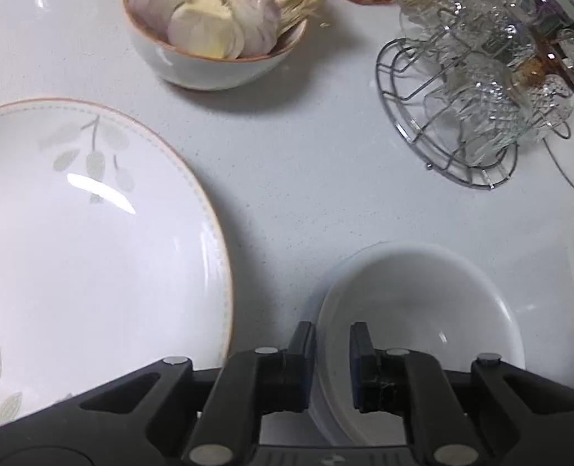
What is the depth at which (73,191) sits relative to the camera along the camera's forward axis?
19.9 cm

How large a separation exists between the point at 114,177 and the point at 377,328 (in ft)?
0.504

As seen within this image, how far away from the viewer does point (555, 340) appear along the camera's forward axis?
0.306 meters

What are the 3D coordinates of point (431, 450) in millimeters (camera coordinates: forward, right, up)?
(59, 23, -36)

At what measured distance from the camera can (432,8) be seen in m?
0.295

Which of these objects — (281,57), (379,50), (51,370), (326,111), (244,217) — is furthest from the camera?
(379,50)

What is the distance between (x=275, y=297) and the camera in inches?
9.41

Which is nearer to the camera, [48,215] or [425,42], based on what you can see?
[48,215]

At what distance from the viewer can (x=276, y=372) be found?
10.5cm

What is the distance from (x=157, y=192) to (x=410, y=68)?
0.872 feet

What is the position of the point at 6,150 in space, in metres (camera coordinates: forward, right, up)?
(0.177, -0.148, 0.042)

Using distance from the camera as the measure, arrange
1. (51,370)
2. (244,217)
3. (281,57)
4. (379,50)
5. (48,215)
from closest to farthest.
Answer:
(51,370)
(48,215)
(281,57)
(244,217)
(379,50)

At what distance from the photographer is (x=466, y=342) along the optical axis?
19.8 centimetres

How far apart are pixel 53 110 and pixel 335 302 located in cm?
16.5

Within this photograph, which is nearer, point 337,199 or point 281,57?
point 281,57

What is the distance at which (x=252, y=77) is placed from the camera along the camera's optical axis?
0.240 m

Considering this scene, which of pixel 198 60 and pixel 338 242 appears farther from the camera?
pixel 338 242

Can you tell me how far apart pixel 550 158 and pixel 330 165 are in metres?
0.295

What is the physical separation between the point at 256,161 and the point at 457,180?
17.2 cm

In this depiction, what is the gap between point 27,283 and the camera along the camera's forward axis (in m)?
0.186

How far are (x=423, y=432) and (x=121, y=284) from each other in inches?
6.97

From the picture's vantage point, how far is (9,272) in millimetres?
183

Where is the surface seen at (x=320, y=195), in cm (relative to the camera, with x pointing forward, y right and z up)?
(27.5, 2.2, 2.5)
